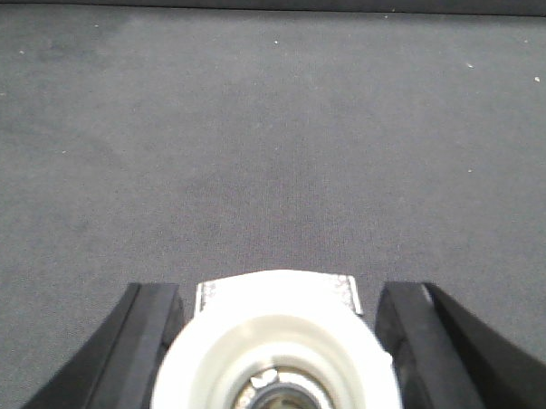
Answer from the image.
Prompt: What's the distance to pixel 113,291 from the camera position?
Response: About 41 centimeters.

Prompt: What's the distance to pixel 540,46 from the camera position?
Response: About 71 centimeters.

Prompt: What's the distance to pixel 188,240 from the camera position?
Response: About 45 centimeters.

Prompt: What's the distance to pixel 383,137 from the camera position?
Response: About 58 centimeters.

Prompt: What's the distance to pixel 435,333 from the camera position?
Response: About 9 centimeters.

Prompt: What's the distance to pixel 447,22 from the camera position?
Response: About 76 centimeters.

